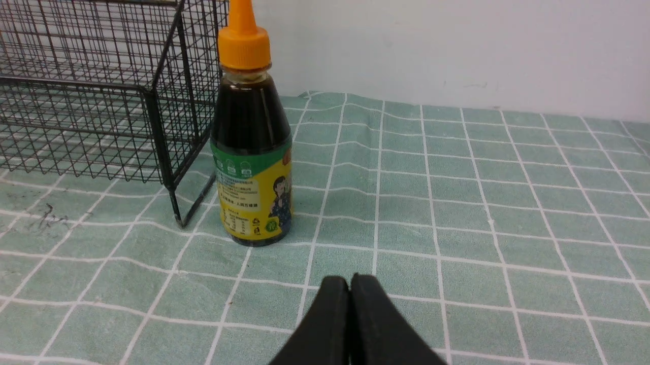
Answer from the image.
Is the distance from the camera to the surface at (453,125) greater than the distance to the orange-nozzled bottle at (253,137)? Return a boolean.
true
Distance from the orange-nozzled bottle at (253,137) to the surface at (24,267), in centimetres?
19.7 cm
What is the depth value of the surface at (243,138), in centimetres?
30.4 cm
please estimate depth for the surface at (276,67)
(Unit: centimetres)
56.4 cm
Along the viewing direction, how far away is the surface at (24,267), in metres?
0.335 m
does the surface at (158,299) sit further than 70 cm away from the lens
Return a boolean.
false
